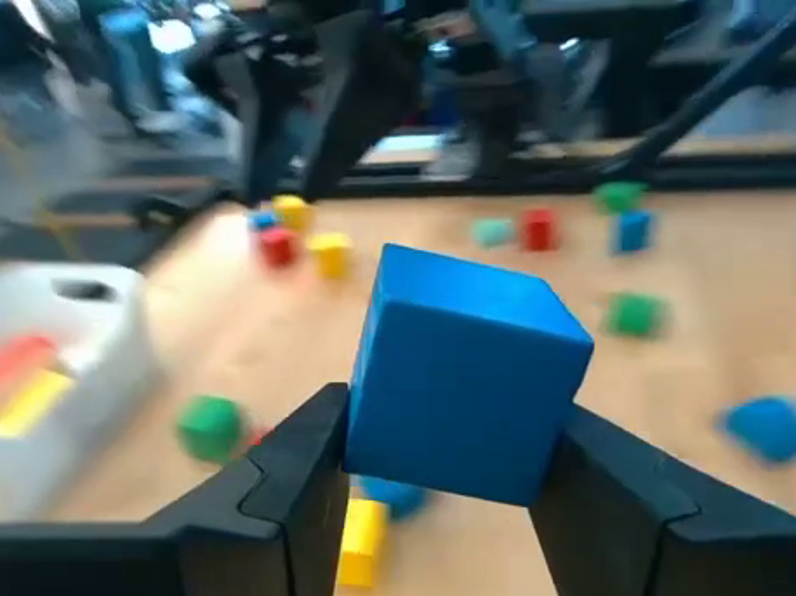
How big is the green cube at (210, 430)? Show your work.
True size ≈ 4.1 cm
Edge pixels: (210, 397), (210, 461)
Apparent size = 461 − 397 = 64 px
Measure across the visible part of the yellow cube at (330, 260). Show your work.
True size ≈ 4.3 cm
Edge pixels: (330, 233), (330, 277)
Apparent size = 277 − 233 = 44 px
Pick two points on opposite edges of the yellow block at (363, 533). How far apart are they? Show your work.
True size ≈ 4.0 cm
Edge pixels: (355, 585), (369, 501)
Apparent size = √((369 − 355)² + (585 − 501)²) = 85 px
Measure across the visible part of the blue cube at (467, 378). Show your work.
True size ≈ 3.9 cm
Edge pixels: (443, 489), (493, 267)
Apparent size = √((493 − 443)² + (489 − 267)²) = 228 px
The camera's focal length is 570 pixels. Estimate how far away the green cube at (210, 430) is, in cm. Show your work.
Distance from the camera = focal length × true size / apparent size = 570 × 4.1 / 64 = 36.5 cm
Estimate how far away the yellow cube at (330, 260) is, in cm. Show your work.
Distance from the camera = focal length × true size / apparent size = 570 × 4.3 / 44 = 55.7 cm
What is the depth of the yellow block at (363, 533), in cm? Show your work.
Distance from the camera = focal length × true size / apparent size = 570 × 4.0 / 85 = 26.8 cm
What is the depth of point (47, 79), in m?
3.978
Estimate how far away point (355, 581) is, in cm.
27.2
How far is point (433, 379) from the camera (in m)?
0.082
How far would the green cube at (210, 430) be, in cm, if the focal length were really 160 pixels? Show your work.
Distance from the camera = focal length × true size / apparent size = 160 × 4.1 / 64 = 10.2 cm
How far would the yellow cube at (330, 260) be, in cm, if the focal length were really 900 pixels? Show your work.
Distance from the camera = focal length × true size / apparent size = 900 × 4.3 / 44 = 88.0 cm
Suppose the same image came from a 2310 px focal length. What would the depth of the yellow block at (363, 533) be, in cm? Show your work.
Distance from the camera = focal length × true size / apparent size = 2310 × 4.0 / 85 = 108.7 cm
